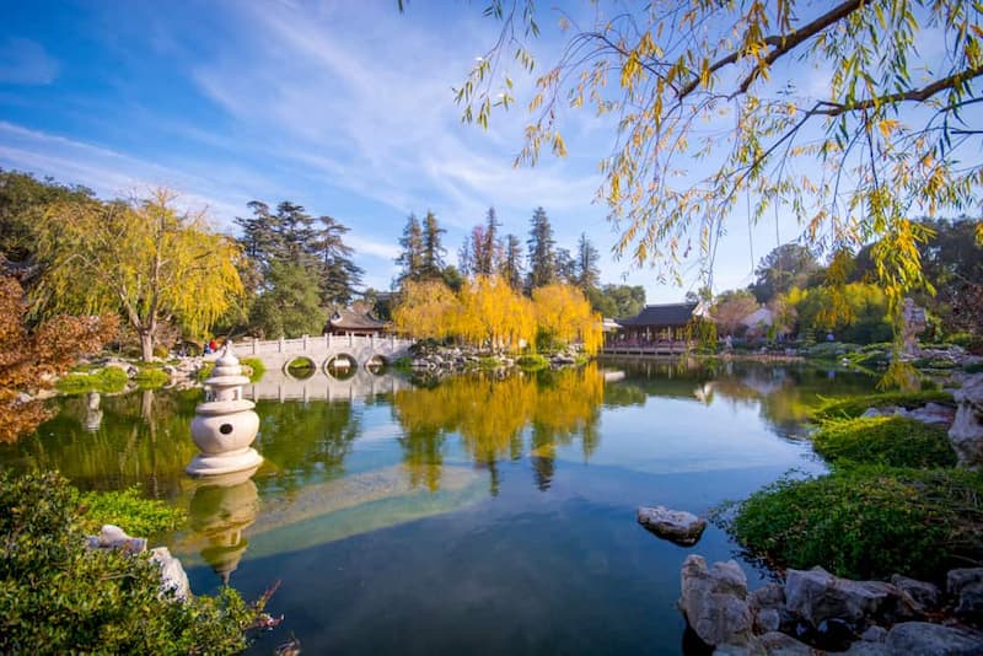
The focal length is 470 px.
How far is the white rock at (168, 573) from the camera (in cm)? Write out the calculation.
Opposite edges: (159, 546), (182, 600)
Physical size ≈ 41.5 cm
Size in pixels = √((182 - 159)² + (600 - 546)²) = 59 px
Depth = focal length × physical size / size in pixels = 470 × 41.5 / 59 = 330.6 cm
